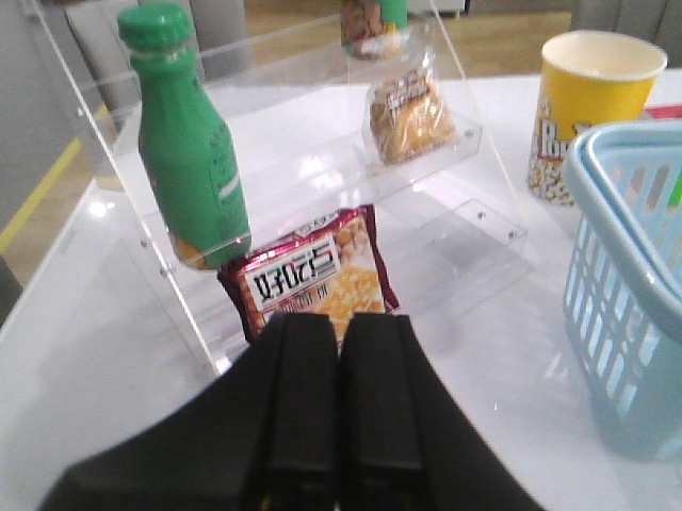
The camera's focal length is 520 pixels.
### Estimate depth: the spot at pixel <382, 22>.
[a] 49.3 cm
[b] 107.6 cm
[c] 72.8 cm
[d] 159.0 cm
[a] 49.3 cm

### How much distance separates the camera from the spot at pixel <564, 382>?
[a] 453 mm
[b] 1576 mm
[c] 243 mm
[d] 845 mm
[a] 453 mm

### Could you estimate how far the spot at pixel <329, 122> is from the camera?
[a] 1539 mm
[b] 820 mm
[b] 820 mm

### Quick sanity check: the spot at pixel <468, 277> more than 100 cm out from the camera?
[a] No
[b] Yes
[a] No

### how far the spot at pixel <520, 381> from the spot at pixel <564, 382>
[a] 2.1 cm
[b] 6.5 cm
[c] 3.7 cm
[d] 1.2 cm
[c] 3.7 cm

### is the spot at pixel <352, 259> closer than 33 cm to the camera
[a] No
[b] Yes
[a] No

